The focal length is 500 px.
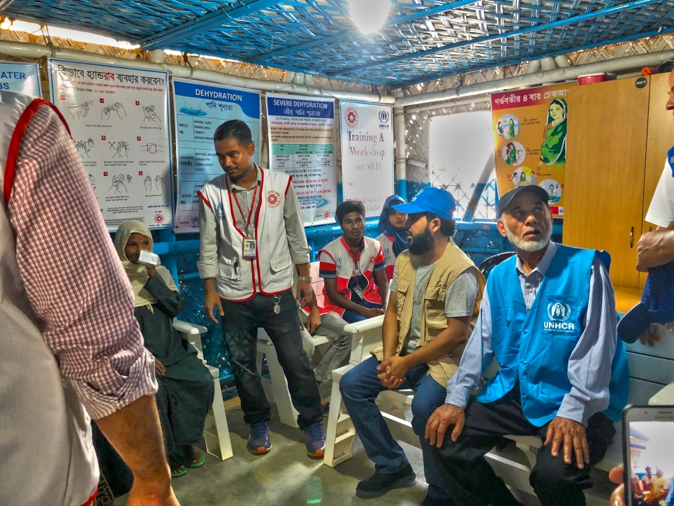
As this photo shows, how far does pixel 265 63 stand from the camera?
4.12 metres

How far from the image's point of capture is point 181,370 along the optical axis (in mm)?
2928

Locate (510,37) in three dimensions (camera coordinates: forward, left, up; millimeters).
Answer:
(3607, -1240, 1543)

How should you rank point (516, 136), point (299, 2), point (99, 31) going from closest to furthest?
point (299, 2) < point (99, 31) < point (516, 136)

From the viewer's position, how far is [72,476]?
870mm

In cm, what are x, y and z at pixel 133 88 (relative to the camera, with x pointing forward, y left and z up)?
(339, 137, 111)

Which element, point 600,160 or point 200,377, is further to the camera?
point 600,160

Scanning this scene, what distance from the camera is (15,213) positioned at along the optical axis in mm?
759

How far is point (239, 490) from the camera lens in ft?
9.13

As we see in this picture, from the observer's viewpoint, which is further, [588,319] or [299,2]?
[299,2]

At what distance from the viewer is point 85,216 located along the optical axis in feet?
2.65

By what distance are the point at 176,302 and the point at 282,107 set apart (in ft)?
6.73

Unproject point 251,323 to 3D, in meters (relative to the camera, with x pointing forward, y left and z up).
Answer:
(3.22, 0.54, -0.45)

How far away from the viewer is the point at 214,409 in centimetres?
310

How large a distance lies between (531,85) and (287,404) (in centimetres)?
335

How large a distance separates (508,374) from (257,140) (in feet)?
9.15

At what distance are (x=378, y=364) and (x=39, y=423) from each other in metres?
2.16

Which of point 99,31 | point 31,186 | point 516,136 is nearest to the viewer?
point 31,186

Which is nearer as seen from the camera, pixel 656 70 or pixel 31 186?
pixel 31 186

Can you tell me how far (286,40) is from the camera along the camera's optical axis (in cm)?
350

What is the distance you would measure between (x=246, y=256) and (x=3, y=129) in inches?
94.6

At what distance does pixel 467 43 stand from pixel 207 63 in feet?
6.44

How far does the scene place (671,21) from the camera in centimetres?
331
